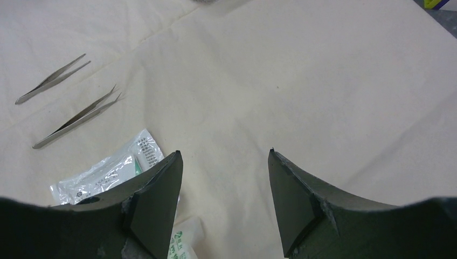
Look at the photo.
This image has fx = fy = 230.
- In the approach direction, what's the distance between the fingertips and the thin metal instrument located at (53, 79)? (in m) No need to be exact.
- 0.16 m
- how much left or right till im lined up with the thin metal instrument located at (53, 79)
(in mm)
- 221 mm to the left
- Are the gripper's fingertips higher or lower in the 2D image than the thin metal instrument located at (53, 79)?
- lower
